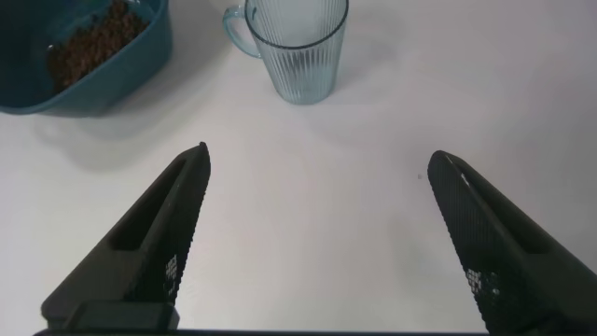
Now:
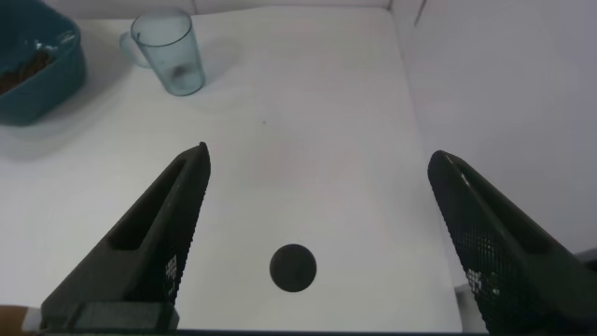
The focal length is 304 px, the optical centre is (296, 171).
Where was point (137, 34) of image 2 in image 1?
[253, 10]
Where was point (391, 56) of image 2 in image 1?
out of view
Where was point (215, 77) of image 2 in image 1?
[351, 78]
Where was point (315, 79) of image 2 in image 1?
[513, 108]
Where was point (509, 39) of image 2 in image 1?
out of view
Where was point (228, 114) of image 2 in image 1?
[364, 147]
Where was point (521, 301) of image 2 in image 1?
on the gripper
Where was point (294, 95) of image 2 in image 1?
[473, 132]
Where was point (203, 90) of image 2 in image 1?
[331, 97]
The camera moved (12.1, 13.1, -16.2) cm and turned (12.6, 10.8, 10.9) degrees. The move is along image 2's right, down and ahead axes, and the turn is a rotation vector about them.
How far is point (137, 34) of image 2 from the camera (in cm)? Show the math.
Same point in image 1: (253, 10)
Lens distortion: small
Corrected for the turn = (253, 10) rotated by (-12.6, -10.8, -10.9) degrees = (175, 97)
Disparity in y = 97 − 34 = 63 px
Pixels from centre = 97 − 171 = -74 px
Depth = (focal length × move down − pixels from centre × move ahead) ÷ disparity = (304 × 13.1 − (-74) × (-16.2)) ÷ 63 = (3982.4 − 1198.8) ÷ 63 = 2783.6 ÷ 63 = 44.2 cm
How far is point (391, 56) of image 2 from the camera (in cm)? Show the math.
Same point in image 1: out of view, so can't triangulate
Depth by eye ≈ 55.5 cm
